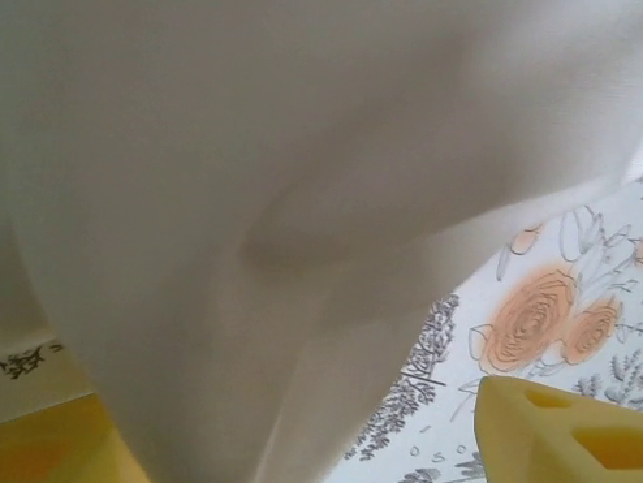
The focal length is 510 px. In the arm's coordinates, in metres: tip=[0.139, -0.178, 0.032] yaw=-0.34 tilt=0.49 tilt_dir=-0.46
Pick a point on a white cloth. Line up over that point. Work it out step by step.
White cloth: pixel (247, 126)
Going straight down, the gripper lands at: (272, 330)
Gap right in the image ≈ -0.004 m
Gap up in the image ≈ 0.050 m
Image right, in the arm's axes = (cos(yaw), sin(yaw)) = (cos(-0.34), sin(-0.34)) = (0.943, -0.333)
Image up, in the arm's axes = (-sin(yaw), cos(yaw)) = (0.333, 0.943)
Move = gap right × image right + gap up × image up = -0.004 × (0.943, -0.333) + 0.050 × (0.333, 0.943) = (0.013, 0.048) m
Target = tip + move = (0.139, -0.178) + (0.013, 0.048) = (0.152, -0.130) m
Length of the move = √(0.013² + 0.048²) = 0.050 m
Lined up already (within 0.02 m)? 0.050 ≥ 0.02, so no
